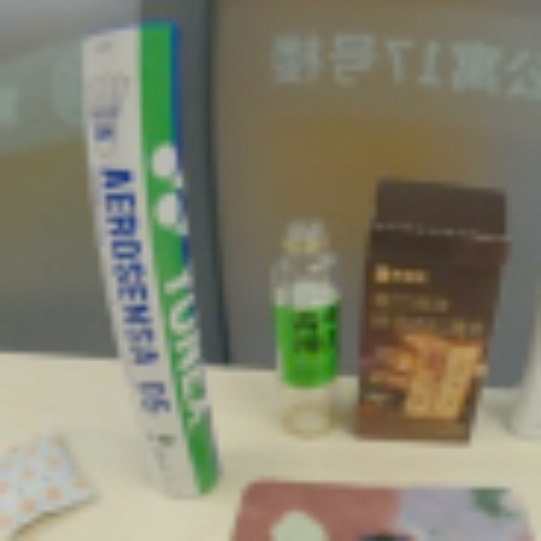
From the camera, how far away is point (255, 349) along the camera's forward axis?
0.74 meters

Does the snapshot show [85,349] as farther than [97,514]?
Yes

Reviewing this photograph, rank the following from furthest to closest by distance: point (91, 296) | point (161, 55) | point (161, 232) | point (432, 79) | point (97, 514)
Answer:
point (91, 296), point (432, 79), point (97, 514), point (161, 232), point (161, 55)

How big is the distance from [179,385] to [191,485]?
0.337 feet

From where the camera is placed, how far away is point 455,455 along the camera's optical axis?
45.5 cm

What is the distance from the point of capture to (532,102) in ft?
1.74

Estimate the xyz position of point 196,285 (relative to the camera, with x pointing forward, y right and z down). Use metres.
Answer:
(0.653, -0.093, 0.016)

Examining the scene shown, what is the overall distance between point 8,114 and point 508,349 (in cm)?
81.3

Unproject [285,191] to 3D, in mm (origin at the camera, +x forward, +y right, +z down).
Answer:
(649, 16, -101)

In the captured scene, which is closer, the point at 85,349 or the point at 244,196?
the point at 244,196

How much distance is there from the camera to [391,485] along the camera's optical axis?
428 mm

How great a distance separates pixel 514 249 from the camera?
0.60 meters

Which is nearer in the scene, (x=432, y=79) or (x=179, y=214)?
(x=179, y=214)

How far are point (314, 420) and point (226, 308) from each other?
0.905 feet

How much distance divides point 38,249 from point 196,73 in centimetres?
37.6

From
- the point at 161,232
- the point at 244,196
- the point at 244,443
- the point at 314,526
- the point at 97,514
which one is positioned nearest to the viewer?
the point at 161,232

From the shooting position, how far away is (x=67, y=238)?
73.8 centimetres

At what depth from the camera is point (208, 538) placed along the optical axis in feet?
1.27

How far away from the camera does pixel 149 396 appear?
392 millimetres

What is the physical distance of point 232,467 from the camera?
0.47 m

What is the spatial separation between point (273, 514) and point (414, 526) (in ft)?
0.40

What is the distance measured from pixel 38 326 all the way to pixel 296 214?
482mm

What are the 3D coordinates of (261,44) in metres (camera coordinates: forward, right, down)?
(0.586, -0.023, -0.279)
